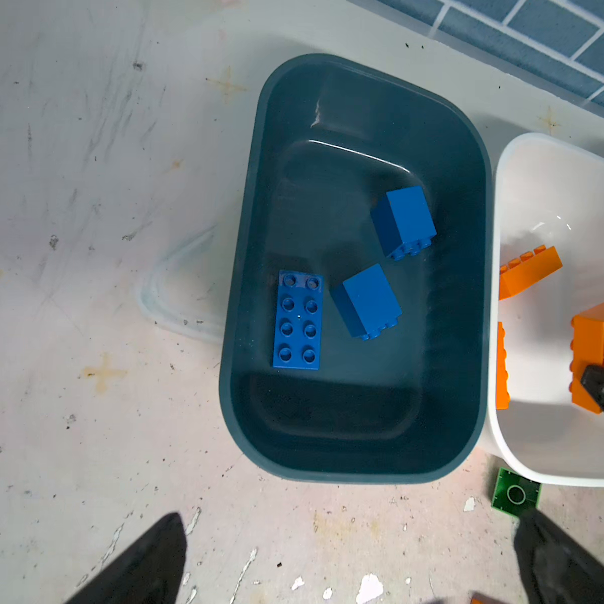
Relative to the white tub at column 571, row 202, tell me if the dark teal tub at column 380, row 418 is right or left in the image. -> left
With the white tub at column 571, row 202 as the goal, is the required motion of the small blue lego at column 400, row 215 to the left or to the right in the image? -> right
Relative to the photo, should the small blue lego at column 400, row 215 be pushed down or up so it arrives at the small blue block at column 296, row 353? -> down
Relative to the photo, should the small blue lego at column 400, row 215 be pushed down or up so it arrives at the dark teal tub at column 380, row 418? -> down
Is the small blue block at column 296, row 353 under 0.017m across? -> no
